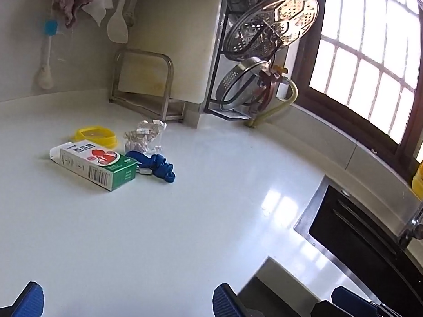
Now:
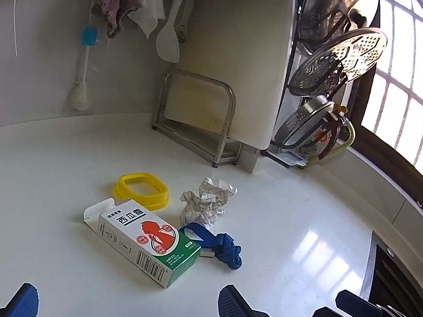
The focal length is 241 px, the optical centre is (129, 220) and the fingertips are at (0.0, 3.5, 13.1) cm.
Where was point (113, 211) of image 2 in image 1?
[70, 146]
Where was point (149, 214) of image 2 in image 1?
[98, 146]
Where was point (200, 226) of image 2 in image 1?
[139, 153]
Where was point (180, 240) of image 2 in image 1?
[120, 158]
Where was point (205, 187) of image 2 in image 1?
[140, 125]
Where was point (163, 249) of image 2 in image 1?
[106, 162]
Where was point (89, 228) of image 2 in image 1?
[54, 162]
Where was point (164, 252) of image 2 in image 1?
[106, 163]
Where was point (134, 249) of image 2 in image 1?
[85, 166]
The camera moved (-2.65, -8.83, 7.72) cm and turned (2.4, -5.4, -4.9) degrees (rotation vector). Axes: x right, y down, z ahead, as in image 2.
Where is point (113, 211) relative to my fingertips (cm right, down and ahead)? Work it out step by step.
In image 1: (70, 146)
Lens distortion: too large to triangulate
Depth ≈ 25.7 cm
Right of the camera = (x - centre x) × depth / focal length = (113 - 129) × 25.7 / 241 = -1.7 cm
Down from the camera = (y - centre y) × depth / focal length = (211 - 220) × 25.7 / 241 = -1.0 cm
From the fingertips = (right, down, depth) - fingertips = (-1.7, -1.0, 25.7) - (0.0, 3.5, 13.1) = (-1.7, -4.5, 12.6) cm
Between the fingers? no
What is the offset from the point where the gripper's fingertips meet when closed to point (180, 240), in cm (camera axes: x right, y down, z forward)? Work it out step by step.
In image 1: (120, 158)
Lens distortion: small
Corrected for the turn = (120, 158) rotated by (-2.4, 5.4, 4.9) degrees = (148, 169)
Disparity in y = 169 - 240 = -71 px
Pixels from centre = 169 - 220 = -51 px
Depth = (focal length × move down - pixels from centre × move ahead) / disparity = (241 × (-8.83) - (-51) × 7.72) / (-71) = (-2128.03 - (-393.72)) / (-71) = -1734.31 / (-71) = 24.4 cm
Right of the camera ≈ 5.4 cm
Down from the camera ≈ 2.1 cm
From the fingertips = (right, down, depth) - fingertips = (5.4, 2.1, 24.4) - (0.0, 3.5, 13.1) = (5.4, -1.4, 11.3) cm
Between the fingers? no
